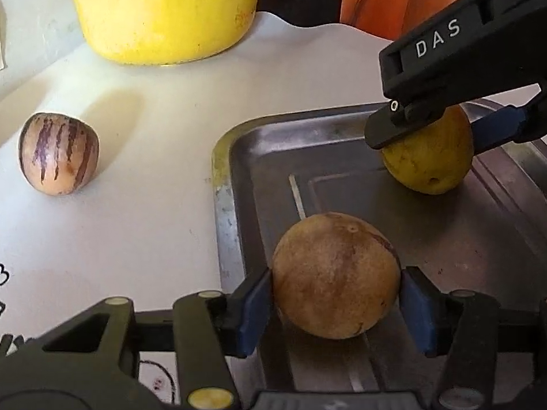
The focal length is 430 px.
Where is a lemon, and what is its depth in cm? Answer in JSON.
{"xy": [433, 160], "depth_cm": 20.9}
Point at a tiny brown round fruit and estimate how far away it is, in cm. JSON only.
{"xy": [333, 265], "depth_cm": 13.1}
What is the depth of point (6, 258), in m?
0.167
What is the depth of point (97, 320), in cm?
8.2
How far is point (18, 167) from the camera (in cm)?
22.2
